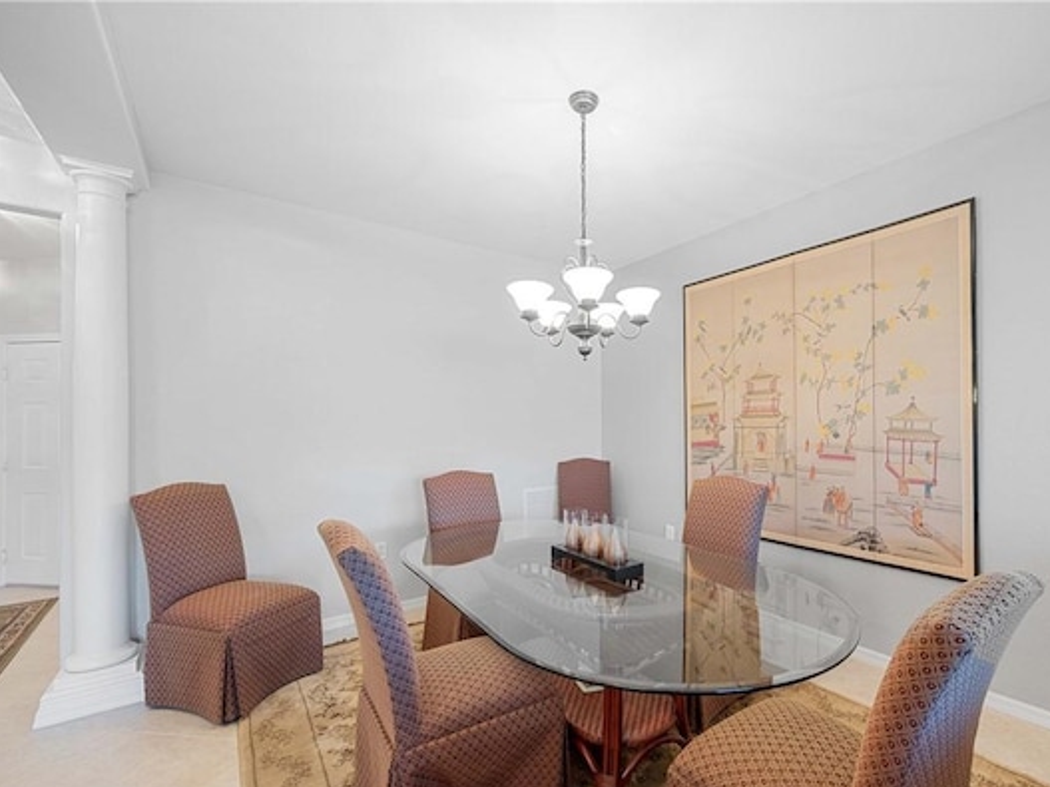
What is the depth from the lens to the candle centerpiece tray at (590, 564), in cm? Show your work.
Edges: (550, 557), (644, 575)
Physical span parallel to the image plane ~ 41.5 cm
Apparent span = sqrt((644 - 550)**2 + (575 - 557)**2) = 96 px
Focal length ~ 530 px
Depth = focal length * physical span / apparent span = 530 * 41.5 / 96 = 229.1 cm
